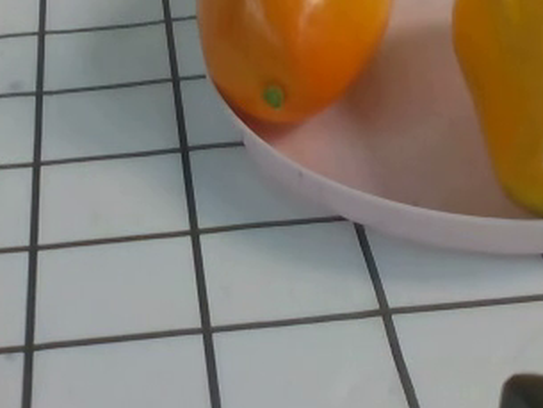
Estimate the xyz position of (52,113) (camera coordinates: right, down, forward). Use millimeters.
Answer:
(-75, -31, 365)

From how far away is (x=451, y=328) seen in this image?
289mm

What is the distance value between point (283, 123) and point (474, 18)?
69mm

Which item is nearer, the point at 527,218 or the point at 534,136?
the point at 534,136

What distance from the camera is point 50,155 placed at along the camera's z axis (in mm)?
347

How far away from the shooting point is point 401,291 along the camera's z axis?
0.980ft

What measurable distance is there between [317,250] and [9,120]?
0.400 feet

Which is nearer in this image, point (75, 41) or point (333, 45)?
point (333, 45)

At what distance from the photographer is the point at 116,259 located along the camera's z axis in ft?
1.017

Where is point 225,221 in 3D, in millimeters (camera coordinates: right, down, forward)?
(-14, 5, 321)

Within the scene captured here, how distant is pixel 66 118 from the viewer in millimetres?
362

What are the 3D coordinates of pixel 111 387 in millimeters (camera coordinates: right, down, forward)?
(-41, 48, 274)

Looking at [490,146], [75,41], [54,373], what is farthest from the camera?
[75,41]

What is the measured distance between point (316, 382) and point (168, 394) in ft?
0.124

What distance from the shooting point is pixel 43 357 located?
282 mm

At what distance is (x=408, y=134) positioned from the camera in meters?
0.348

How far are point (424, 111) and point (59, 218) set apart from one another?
0.406ft

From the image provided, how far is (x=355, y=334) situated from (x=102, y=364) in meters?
0.067

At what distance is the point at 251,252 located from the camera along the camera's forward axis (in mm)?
312

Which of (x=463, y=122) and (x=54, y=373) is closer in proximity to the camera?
(x=54, y=373)

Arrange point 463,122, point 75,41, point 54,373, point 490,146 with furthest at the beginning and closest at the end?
point 75,41 > point 463,122 > point 490,146 > point 54,373

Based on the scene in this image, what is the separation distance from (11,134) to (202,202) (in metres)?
0.075

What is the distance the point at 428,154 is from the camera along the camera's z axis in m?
0.341
